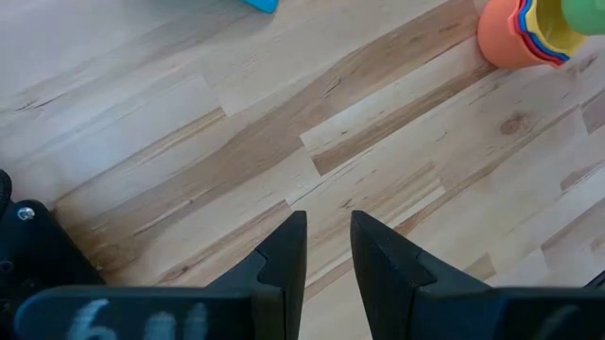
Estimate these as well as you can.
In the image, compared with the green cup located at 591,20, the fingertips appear lower.
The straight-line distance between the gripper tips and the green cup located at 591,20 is 27.3 cm.
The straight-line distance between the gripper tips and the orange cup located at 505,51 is 29.3 cm.
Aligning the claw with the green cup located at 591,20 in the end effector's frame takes 20.5 cm to the right and 8.5 cm up.
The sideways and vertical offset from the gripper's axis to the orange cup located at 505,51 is 18.3 cm to the right and 6.6 cm up.
